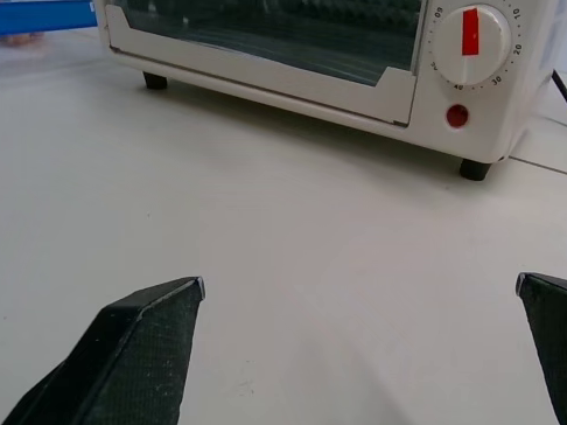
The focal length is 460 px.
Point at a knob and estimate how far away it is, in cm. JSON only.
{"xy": [471, 47], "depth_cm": 23.1}
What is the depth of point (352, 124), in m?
0.288
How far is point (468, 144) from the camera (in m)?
0.265
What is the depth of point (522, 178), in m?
0.304
